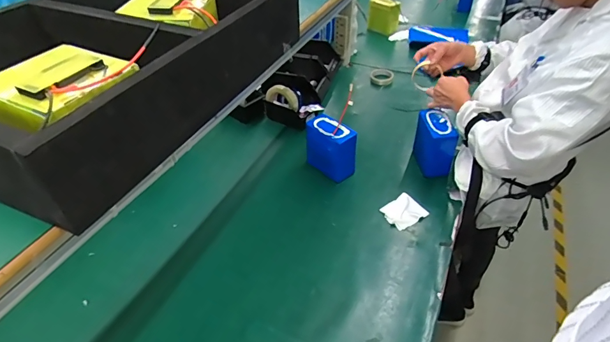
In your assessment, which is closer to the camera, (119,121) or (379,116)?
(119,121)

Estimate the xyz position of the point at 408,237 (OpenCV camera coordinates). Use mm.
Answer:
(270, 175, 981)

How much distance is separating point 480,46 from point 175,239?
103.6 cm

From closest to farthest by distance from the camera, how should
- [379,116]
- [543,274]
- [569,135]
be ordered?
[569,135]
[379,116]
[543,274]

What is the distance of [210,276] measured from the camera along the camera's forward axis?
2.999ft

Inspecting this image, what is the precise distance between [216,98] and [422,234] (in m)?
0.655

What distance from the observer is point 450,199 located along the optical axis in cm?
109.0

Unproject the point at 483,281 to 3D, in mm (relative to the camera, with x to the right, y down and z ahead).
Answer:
(1003, 622, 2087)

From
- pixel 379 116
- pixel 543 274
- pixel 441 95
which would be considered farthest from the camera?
pixel 543 274

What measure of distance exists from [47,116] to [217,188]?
0.777 meters

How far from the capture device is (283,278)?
89.2cm

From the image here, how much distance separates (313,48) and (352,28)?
25.6cm

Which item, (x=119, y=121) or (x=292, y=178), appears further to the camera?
(x=292, y=178)

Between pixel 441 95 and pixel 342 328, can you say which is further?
pixel 441 95

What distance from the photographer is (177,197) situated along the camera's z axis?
1.095 meters

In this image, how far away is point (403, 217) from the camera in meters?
1.030

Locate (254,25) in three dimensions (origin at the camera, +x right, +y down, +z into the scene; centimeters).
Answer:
(-8.2, -24.1, 63.6)

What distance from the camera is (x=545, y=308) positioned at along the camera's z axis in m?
2.029

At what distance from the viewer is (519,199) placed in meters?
1.026

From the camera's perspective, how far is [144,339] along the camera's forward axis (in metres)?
0.797

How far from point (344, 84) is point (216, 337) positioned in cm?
126.6

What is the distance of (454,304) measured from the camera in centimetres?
162.5

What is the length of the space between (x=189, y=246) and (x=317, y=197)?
0.386 metres
